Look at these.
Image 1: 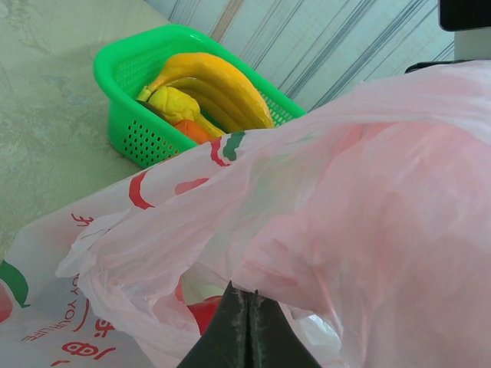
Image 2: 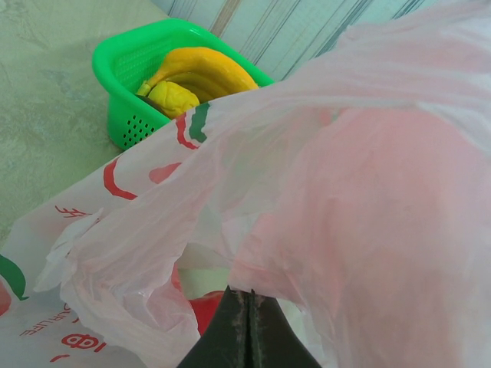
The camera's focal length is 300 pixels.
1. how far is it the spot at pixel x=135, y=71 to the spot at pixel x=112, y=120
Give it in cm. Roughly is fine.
I get 8 cm.
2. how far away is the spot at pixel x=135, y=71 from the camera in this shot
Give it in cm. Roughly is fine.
The spot at pixel x=135, y=71 sits about 37 cm away.
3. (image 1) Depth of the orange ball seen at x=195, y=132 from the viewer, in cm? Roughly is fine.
35 cm or so.
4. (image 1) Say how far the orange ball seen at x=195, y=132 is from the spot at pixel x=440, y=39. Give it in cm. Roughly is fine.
The distance is about 55 cm.
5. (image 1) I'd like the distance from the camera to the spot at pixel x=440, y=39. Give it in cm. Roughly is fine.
58 cm.
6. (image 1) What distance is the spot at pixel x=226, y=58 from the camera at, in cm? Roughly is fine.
48 cm.
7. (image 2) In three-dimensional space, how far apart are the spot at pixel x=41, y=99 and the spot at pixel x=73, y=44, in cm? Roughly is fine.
Close to 14 cm.
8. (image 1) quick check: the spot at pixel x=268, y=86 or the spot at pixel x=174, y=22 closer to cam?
The spot at pixel x=268, y=86, it seems.
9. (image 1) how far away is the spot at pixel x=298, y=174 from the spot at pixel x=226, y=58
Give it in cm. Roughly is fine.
Around 42 cm, point to point.
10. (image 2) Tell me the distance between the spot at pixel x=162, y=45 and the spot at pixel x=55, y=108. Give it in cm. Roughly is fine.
Somewhere around 16 cm.
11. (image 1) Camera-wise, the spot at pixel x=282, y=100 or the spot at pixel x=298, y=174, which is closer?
The spot at pixel x=298, y=174 is closest.
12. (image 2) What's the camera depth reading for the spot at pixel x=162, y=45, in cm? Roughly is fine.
Close to 41 cm.
